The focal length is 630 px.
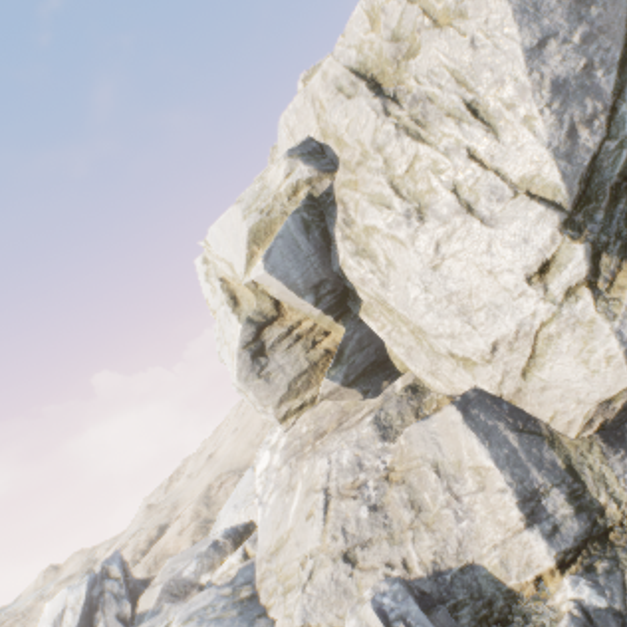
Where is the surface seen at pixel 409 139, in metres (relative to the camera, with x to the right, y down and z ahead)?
(2.71, -4.65, 17.51)

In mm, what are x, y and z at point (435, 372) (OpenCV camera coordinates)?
(3641, 1746, 18199)

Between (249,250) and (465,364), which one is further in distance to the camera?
(249,250)

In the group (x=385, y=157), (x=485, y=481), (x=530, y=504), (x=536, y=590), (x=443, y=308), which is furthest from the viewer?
(x=385, y=157)

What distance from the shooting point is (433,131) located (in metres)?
17.1

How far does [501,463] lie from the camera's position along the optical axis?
14.9m

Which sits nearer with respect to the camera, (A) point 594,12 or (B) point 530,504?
(B) point 530,504

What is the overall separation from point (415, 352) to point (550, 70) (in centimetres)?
816

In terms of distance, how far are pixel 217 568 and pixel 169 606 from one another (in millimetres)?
1899

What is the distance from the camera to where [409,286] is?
57.7 feet

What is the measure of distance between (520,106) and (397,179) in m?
4.09

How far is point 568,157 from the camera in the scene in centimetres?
1427

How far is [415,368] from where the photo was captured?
18.8m

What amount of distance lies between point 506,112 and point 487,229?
278cm

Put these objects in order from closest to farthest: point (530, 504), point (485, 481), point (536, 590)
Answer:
point (536, 590) → point (530, 504) → point (485, 481)

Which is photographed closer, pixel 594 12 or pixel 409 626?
pixel 409 626

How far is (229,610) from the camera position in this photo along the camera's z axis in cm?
1808

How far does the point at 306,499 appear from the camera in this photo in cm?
1908

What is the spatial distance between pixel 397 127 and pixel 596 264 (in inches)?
271

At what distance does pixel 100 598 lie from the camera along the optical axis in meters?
23.4

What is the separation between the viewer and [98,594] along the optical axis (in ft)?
77.4

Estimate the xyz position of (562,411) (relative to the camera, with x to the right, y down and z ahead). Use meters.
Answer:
(6.22, 2.45, 15.01)

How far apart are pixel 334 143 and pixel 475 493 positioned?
12157mm
